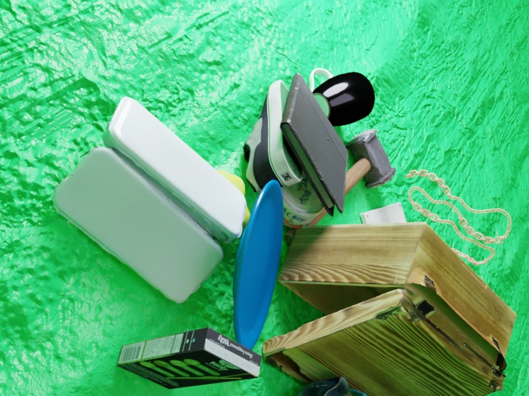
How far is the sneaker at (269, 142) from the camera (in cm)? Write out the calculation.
Edge pixels: (272, 83), (288, 186)
True size across the line of sight ≈ 15.6 cm
Size in the image = √((288 − 272)² + (186 − 83)²) = 104 px
Focal length ≈ 670 px
Distance from the camera = focal length × true size ÷ size in the image = 670 × 15.6 ÷ 104 = 100.5 cm
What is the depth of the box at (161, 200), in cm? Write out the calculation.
Edge pixels: (87, 153), (221, 259)
True size across the line of sight ≈ 20.2 cm
Size in the image = √((221 − 87)² + (259 − 153)²) = 171 px
Distance from the camera = focal length × true size ÷ size in the image = 670 × 20.2 ÷ 171 = 79.1 cm
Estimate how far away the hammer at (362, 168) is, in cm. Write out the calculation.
Edge pixels: (283, 214), (385, 150)
True size across the line of sight ≈ 20.0 cm
Size in the image = √((385 − 283)² + (214 − 150)²) = 120 px
Distance from the camera = focal length × true size ÷ size in the image = 670 × 20.0 ÷ 120 = 111.7 cm
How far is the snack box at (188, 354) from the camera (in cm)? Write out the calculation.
Edge pixels: (120, 367), (251, 350)
True size across the line of sight ≈ 14.5 cm
Size in the image = √((251 − 120)² + (367 − 350)²) = 132 px
Distance from the camera = focal length × true size ÷ size in the image = 670 × 14.5 ÷ 132 = 73.6 cm
